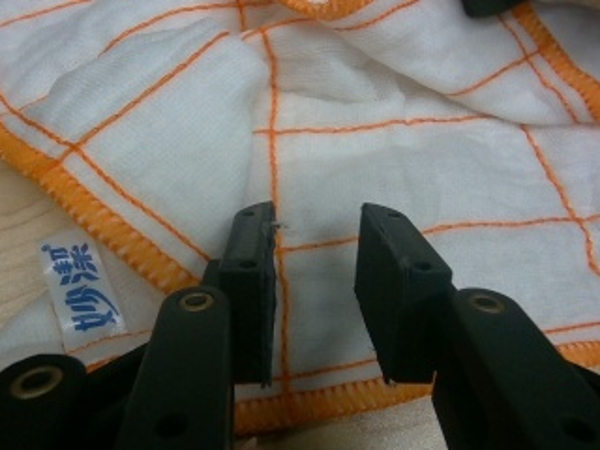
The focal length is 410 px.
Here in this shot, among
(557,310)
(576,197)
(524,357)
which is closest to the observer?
(524,357)

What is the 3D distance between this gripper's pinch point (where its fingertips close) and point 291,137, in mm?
41

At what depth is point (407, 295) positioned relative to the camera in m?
0.07

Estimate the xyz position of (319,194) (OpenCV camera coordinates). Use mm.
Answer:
(5, -8, 111)

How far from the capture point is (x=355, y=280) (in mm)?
100

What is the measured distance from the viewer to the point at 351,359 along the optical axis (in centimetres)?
9.4

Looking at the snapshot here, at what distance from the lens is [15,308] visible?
0.320 ft

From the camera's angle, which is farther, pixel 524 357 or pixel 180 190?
pixel 180 190

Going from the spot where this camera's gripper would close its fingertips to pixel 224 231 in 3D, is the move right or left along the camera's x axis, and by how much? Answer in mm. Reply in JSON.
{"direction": "left", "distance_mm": 21}

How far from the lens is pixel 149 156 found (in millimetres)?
88

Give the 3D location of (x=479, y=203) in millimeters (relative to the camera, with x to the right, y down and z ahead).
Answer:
(57, -7, 133)

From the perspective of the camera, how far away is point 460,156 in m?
0.14

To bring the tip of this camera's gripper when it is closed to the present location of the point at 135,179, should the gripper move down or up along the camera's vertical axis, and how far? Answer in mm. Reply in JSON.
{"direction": "up", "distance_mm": 17}

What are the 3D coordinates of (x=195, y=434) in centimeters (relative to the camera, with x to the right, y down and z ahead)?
(-1.2, 2.4, 4.5)

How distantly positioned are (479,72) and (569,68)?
0.04 metres

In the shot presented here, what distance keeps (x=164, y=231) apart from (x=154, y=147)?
0.02m

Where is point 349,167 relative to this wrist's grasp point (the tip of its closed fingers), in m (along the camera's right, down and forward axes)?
(0.012, -0.026, 0.015)

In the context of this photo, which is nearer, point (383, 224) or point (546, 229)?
point (383, 224)

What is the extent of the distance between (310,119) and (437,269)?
0.262ft

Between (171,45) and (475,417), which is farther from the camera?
(171,45)

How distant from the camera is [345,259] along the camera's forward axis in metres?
0.10

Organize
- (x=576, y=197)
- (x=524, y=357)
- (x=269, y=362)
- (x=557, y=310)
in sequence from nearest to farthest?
(x=524, y=357), (x=269, y=362), (x=557, y=310), (x=576, y=197)

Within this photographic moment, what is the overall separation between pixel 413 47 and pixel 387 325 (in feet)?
0.31

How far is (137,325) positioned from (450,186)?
0.10 metres

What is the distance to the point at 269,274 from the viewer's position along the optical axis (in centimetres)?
8.2

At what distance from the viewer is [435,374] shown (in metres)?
0.07

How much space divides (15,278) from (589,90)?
0.19 meters
